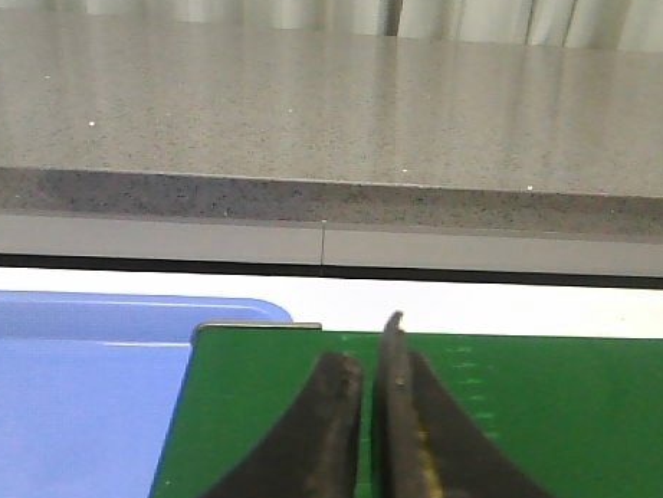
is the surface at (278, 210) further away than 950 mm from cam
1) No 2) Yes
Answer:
1
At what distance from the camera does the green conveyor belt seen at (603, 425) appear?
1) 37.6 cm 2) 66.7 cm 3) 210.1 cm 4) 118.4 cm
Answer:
1
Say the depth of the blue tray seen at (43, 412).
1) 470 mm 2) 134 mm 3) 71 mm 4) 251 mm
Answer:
1
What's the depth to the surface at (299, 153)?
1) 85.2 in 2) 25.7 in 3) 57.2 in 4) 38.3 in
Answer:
2
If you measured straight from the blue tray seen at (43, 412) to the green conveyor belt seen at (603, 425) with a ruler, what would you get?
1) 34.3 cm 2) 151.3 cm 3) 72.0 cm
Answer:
1
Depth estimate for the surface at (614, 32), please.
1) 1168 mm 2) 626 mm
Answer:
1
